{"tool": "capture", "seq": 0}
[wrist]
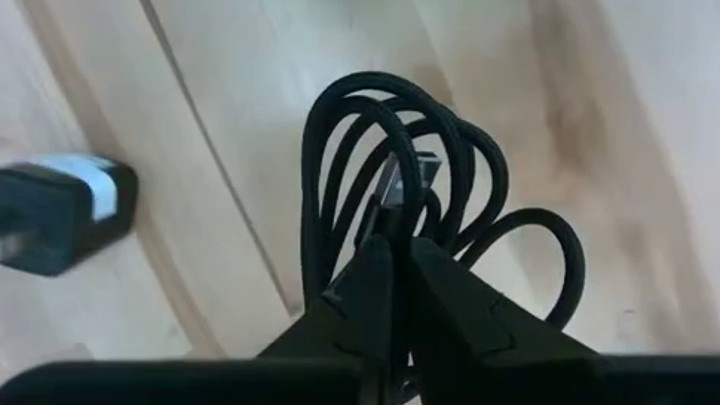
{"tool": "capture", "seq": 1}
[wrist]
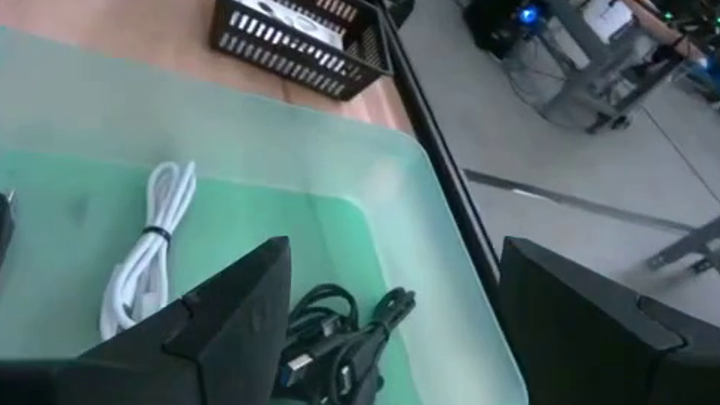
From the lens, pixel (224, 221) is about 11.3in away.
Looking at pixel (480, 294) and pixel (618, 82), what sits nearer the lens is pixel (480, 294).
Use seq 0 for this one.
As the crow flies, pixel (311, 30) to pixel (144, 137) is 2.9in.
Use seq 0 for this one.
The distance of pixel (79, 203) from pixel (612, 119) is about 6.9in.
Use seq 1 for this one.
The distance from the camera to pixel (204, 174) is 11.7in.
